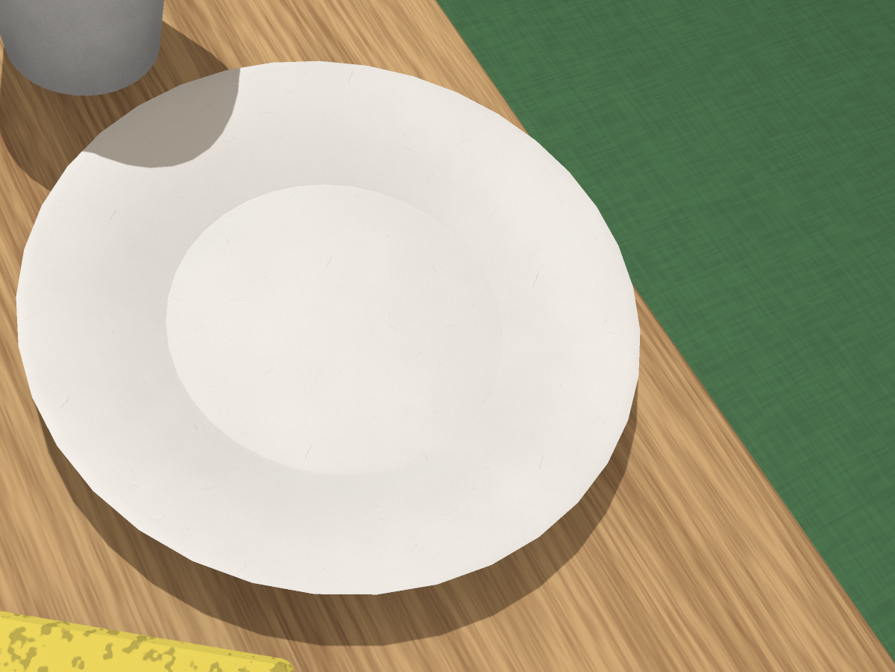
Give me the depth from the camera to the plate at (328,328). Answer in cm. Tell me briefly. Maybe 32.1 cm.
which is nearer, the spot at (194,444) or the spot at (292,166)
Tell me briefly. the spot at (194,444)
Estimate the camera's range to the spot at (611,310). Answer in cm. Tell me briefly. Roughly 32.7 cm.
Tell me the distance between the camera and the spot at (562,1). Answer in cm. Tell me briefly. Estimated at 154.8 cm.
